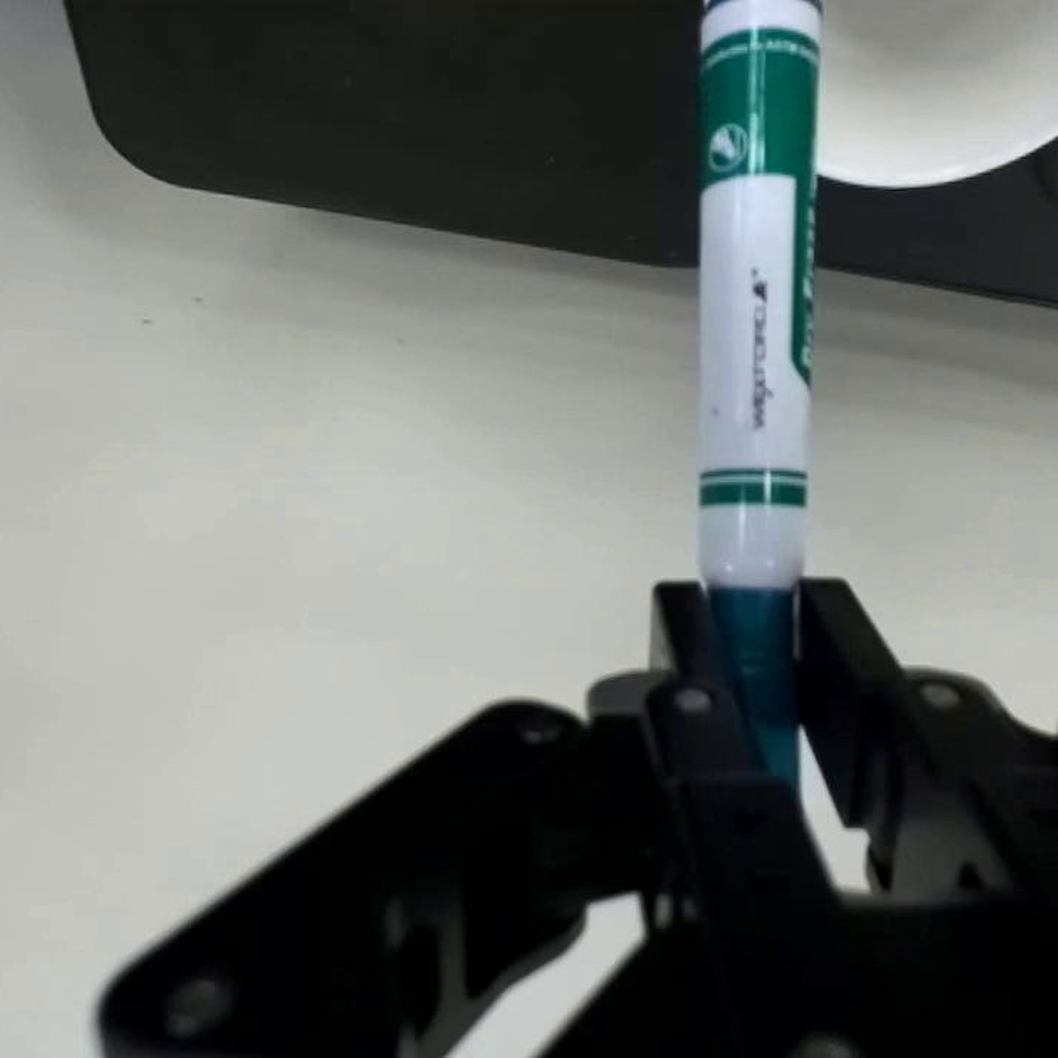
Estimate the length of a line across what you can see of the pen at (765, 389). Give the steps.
Actual span ≈ 1.7 cm
Edge pixels: (702, 388), (809, 391)
Span in pixels = √((809 - 702)² + (391 - 388)²) = 107 px
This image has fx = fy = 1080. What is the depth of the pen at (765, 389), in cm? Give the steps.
Distance from the camera = focal length × actual span / span in pixels = 1080 × 1.7 / 107 = 17.2 cm
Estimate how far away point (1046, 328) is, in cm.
50.3
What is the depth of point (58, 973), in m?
0.378
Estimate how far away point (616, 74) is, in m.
0.335
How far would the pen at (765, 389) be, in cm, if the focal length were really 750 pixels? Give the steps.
Distance from the camera = focal length × actual span / span in pixels = 750 × 1.7 / 107 = 11.9 cm
